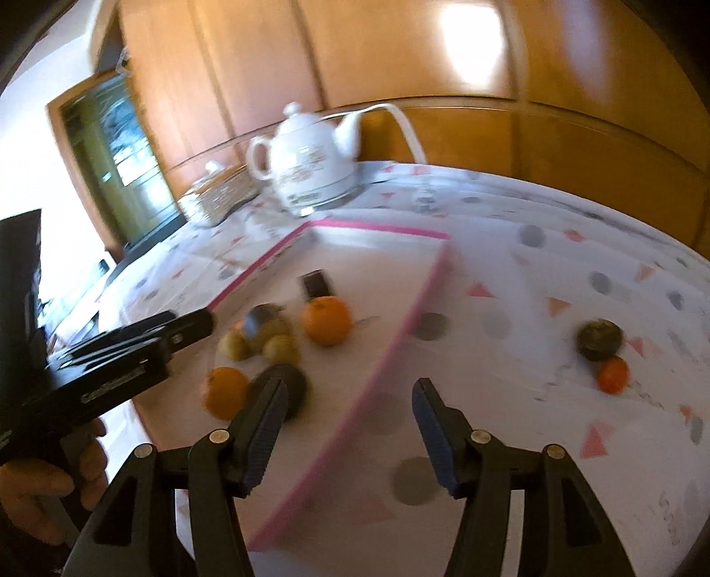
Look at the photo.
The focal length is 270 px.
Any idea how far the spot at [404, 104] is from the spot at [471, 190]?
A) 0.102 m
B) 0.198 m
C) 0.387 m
B
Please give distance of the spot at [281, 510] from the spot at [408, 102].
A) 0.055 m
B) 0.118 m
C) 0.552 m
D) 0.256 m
C
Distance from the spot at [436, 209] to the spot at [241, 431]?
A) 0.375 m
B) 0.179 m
A
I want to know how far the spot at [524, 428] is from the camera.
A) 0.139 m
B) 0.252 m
A
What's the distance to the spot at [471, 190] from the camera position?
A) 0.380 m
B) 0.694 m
A
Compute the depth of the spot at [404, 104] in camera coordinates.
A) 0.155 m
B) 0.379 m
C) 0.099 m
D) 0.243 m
B
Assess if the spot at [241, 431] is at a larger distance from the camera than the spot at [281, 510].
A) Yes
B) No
B
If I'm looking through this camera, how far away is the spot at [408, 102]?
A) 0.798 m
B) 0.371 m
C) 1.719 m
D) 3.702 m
B
